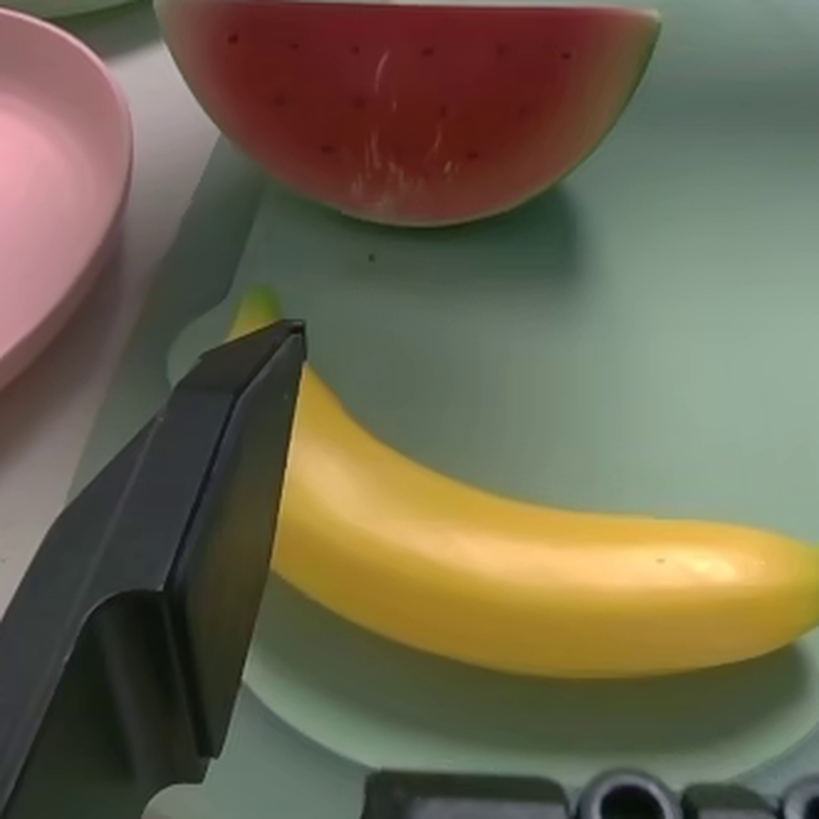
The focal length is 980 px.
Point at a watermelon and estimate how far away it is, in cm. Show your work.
Pixel: (397, 115)
Opposite edges: (400, 224), (407, 6)
Apparent size = √((407 - 400)² + (224 - 6)²) = 218 px
Physical size ≈ 6.1 cm
Distance from the camera = focal length × physical size / apparent size = 980 × 6.1 / 218 = 27.4 cm
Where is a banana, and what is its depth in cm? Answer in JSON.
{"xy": [476, 577], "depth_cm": 19.4}
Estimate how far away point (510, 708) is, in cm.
20.4
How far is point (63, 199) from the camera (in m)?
0.300
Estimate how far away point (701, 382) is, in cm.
25.5
